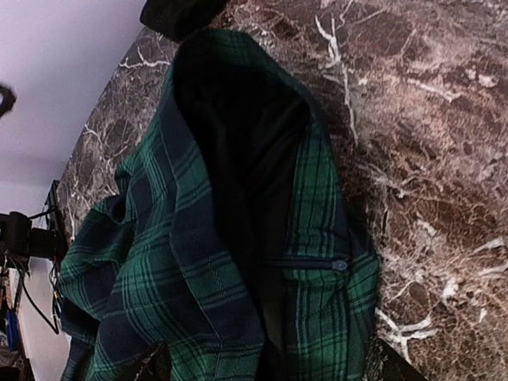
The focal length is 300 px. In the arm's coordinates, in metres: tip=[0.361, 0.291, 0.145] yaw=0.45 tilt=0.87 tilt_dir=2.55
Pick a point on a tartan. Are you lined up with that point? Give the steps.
Tartan: at (150, 275)
Spot straight below the gripper: (354, 320)
Offset right in the image ≈ -0.120 m
Offset up in the image ≈ 0.031 m
Image right, in the arm's axes = (cos(yaw), sin(yaw)) = (cos(0.45), sin(0.45)) = (0.900, 0.435)
Image up, in the arm's axes = (-sin(yaw), cos(yaw)) = (-0.435, 0.900)
Move = offset right · image right + offset up · image up = -0.120 · (0.900, 0.435) + 0.031 · (-0.435, 0.900) = (-0.121, -0.024) m
Goal = tip + move = (0.361, 0.291) + (-0.121, -0.024) = (0.240, 0.267) m
Length of the move = √((-0.121)² + (-0.024)²) = 0.123 m
Lined up (within 0.02 m)? 0.123 ≥ 0.02, so no
